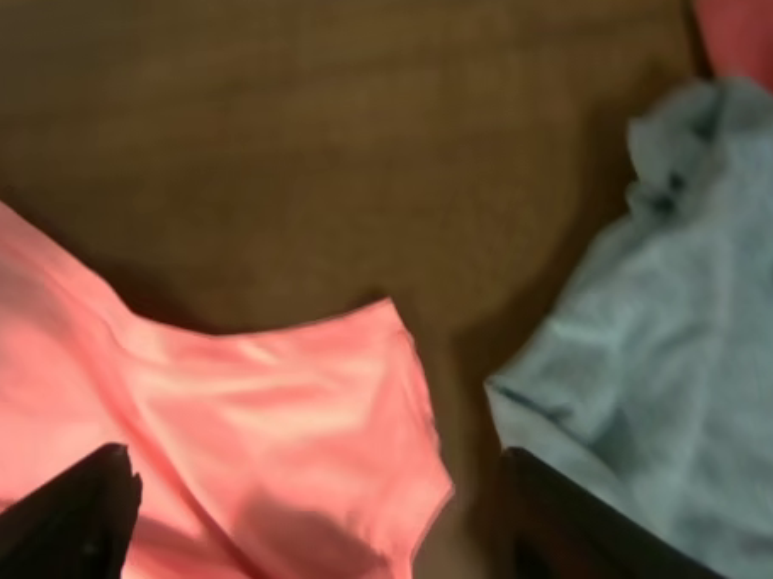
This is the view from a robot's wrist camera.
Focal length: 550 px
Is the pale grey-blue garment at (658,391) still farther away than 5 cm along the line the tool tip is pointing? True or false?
true
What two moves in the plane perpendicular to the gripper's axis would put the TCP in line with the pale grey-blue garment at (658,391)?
12.9 cm to the right and 5.4 cm down
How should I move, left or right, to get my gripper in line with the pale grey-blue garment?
right
